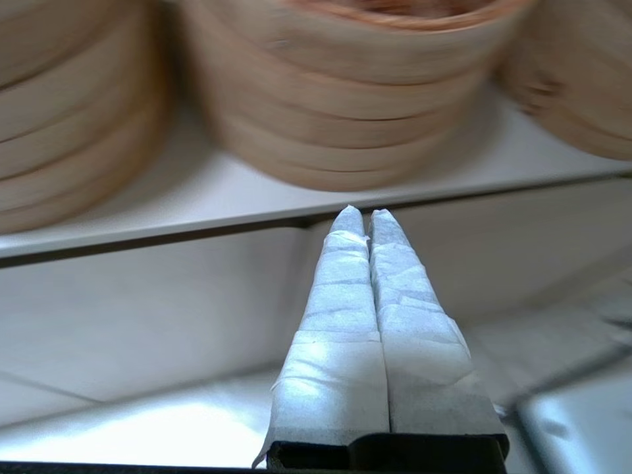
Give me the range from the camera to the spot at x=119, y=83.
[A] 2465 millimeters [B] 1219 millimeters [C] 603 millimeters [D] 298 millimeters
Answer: [D] 298 millimeters
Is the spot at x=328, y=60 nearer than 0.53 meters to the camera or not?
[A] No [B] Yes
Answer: [B] Yes
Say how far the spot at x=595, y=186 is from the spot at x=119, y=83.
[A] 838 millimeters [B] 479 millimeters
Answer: [B] 479 millimeters
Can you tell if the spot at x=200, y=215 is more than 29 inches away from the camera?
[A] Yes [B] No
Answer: [B] No
